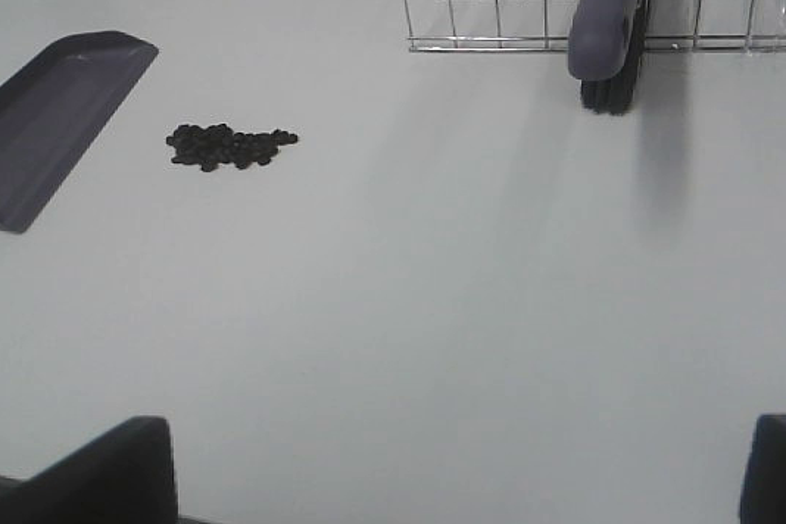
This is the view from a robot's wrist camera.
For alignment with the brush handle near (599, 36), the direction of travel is right.
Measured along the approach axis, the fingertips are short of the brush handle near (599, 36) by 27 cm.
